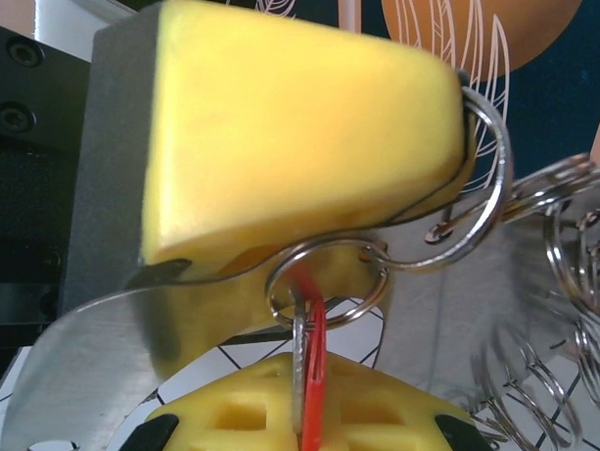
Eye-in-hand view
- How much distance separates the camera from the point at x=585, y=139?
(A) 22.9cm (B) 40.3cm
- B
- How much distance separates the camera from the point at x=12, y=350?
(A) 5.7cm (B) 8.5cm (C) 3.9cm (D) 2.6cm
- B
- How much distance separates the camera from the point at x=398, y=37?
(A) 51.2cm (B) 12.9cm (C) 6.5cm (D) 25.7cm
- A
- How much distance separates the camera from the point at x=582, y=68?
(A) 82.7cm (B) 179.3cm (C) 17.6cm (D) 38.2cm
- D
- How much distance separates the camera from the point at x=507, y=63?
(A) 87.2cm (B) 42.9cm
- B
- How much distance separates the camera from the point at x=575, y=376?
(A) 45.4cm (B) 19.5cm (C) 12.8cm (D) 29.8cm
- A
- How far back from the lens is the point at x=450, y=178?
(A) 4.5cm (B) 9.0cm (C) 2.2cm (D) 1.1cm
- A
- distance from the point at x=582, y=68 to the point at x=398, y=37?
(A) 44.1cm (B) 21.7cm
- B
